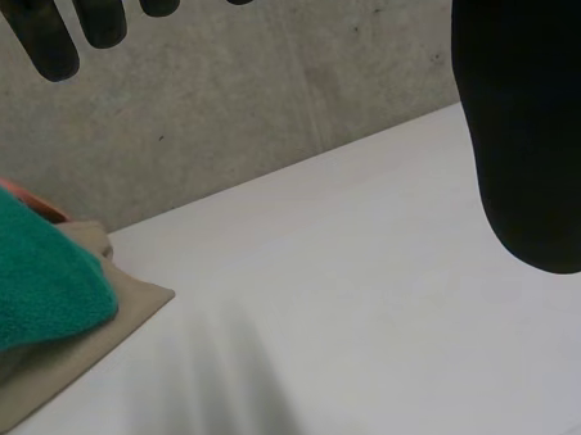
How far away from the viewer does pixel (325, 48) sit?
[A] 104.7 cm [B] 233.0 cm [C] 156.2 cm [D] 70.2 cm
[D]
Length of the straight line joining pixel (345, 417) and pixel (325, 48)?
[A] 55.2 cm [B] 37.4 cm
[A]
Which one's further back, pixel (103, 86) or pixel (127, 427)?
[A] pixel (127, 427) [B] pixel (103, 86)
[B]
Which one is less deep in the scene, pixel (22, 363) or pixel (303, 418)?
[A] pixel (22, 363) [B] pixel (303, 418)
[B]
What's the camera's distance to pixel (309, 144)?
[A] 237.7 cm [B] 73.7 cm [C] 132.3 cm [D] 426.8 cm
[B]
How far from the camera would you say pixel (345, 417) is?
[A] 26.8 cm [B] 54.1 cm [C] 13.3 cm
[A]
